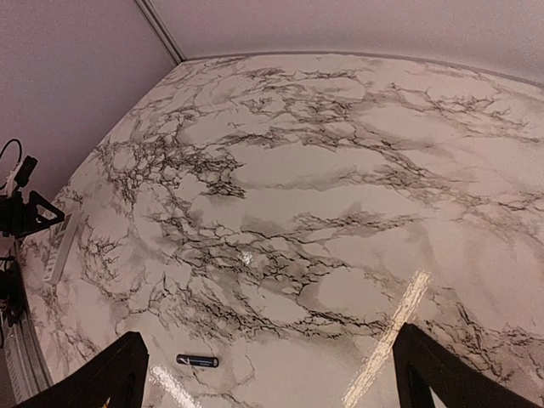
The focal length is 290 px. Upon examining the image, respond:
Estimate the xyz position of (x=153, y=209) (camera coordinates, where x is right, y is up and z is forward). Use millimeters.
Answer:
(-164, -11, 409)

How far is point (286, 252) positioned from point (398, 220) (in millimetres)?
112

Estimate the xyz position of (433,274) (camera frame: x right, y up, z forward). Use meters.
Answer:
(0.141, -0.060, 0.213)

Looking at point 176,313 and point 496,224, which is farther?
point 176,313

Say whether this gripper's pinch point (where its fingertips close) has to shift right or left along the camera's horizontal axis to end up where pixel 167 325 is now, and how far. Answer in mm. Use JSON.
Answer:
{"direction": "left", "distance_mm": 107}

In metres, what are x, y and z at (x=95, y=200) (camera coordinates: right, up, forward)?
(-0.330, 0.004, 0.505)

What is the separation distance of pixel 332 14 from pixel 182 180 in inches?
15.33

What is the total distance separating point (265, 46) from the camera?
60.3cm

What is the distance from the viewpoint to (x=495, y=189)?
0.741ft

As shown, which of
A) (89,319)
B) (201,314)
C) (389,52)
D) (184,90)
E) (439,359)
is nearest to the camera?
(439,359)

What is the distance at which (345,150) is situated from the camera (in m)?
0.33

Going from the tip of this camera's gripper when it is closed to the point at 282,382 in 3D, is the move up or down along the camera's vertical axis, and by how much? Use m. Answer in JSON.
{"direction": "down", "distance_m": 0.097}

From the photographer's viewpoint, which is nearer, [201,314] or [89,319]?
[201,314]

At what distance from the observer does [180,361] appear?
25.1 cm

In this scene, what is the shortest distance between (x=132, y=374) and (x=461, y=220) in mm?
271

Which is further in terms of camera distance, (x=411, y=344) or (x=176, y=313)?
(x=176, y=313)

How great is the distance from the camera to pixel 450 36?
0.34m

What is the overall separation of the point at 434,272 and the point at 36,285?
64.4 centimetres

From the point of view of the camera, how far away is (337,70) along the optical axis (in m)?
0.44

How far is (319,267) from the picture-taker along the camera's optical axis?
0.26 meters

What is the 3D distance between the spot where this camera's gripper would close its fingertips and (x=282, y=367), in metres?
0.15

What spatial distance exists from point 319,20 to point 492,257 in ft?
1.58

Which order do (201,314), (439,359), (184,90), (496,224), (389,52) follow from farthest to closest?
(184,90) → (389,52) → (201,314) → (496,224) → (439,359)

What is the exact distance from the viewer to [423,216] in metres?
0.25

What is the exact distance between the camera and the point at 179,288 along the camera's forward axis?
307mm

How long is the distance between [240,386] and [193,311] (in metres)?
0.10

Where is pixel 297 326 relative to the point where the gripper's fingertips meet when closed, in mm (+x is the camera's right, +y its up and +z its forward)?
(26, -56, 142)
